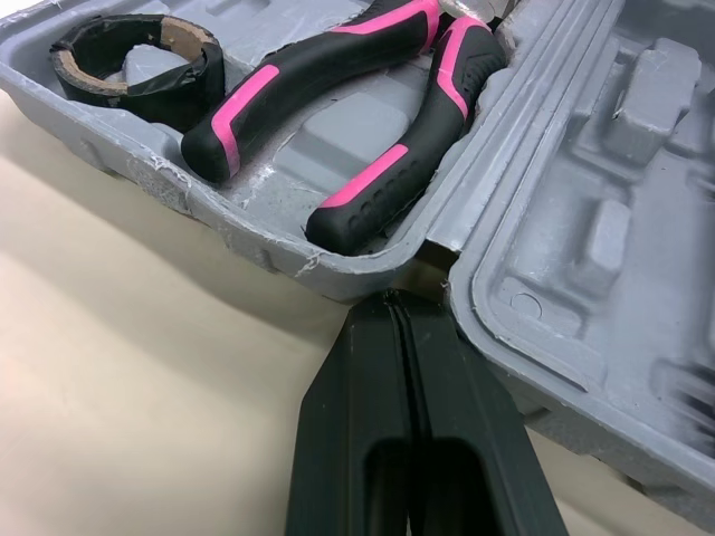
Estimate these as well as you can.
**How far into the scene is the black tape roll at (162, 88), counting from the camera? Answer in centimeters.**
10.8

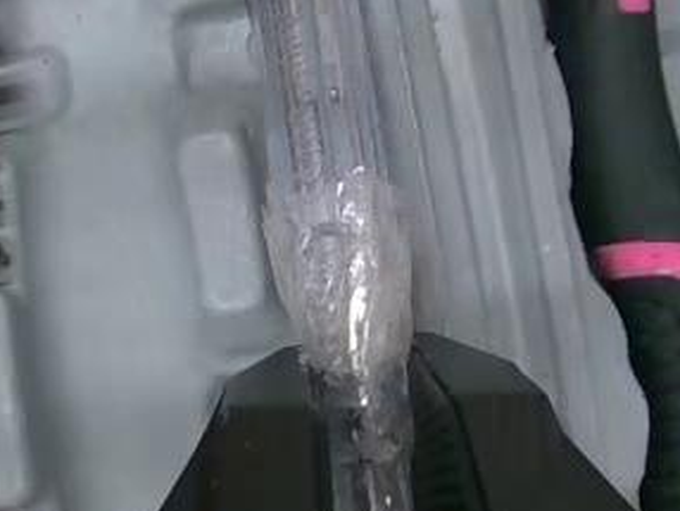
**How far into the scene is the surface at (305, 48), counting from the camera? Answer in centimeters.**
10.7

